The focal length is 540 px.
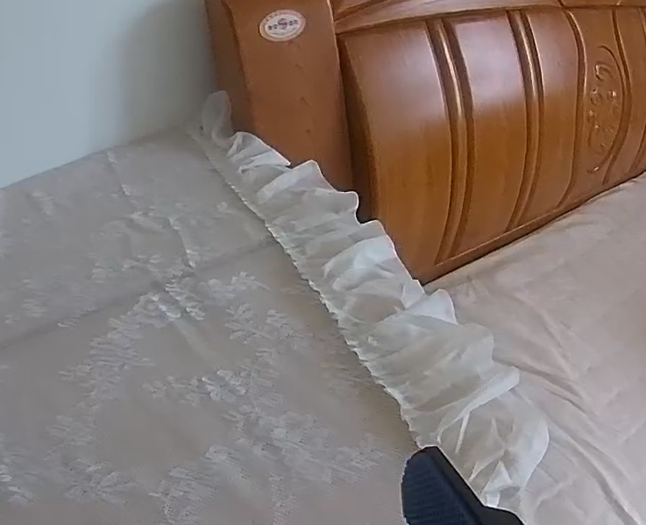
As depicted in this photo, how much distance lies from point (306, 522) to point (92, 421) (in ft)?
0.580

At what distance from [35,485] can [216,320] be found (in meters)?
0.199

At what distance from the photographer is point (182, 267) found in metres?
0.486

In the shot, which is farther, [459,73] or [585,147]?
[585,147]

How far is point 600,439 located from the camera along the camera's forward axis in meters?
0.708

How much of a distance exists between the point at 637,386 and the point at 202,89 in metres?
0.821

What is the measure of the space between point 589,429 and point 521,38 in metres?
0.603

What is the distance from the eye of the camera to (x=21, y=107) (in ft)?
1.879

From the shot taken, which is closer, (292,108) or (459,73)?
(292,108)

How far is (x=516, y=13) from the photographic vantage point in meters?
0.780

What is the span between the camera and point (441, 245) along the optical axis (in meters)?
0.877

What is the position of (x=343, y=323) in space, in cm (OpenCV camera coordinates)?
(1.7, 4.9, 43.7)

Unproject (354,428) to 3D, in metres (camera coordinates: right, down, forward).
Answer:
(0.026, 0.116, 0.373)

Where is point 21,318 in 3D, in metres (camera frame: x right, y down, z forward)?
(-0.270, 0.049, 0.432)

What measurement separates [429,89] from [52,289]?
1.806 feet

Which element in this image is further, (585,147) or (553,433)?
(585,147)

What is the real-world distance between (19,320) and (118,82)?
1.141 ft

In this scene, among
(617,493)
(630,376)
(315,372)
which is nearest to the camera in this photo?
(315,372)

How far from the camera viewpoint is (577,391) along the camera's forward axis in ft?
2.524

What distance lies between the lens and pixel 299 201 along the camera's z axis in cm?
55.0

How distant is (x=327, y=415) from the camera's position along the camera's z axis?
38.1 cm

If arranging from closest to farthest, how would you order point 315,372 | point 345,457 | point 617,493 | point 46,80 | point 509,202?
point 345,457 → point 315,372 → point 46,80 → point 617,493 → point 509,202

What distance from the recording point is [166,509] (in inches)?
12.49
